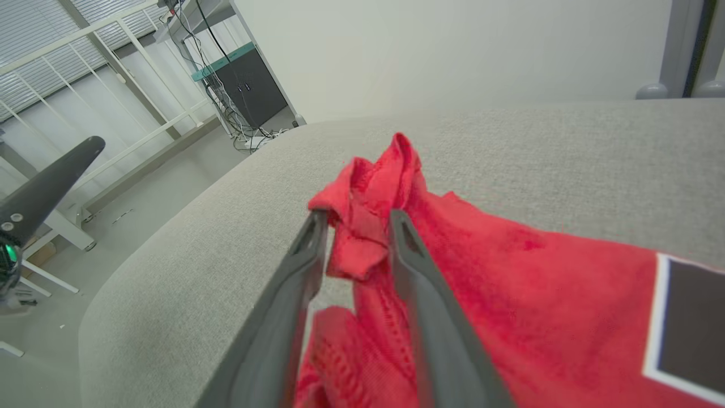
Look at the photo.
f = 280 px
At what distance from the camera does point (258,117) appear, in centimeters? About 193.2 cm
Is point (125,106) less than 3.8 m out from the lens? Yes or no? Yes
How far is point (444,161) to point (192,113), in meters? About 2.886 m
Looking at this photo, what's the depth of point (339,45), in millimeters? About 738 mm
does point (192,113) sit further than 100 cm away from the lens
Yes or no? Yes
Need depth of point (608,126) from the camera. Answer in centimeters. About 23.4 cm
